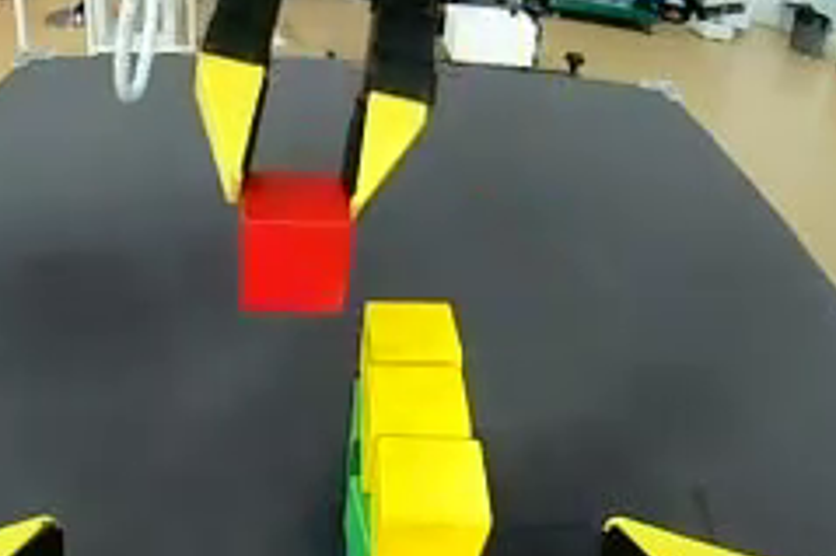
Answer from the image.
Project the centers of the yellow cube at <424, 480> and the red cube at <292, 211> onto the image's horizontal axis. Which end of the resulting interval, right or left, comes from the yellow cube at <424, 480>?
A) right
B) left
A) right

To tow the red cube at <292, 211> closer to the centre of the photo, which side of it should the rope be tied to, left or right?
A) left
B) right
B) right

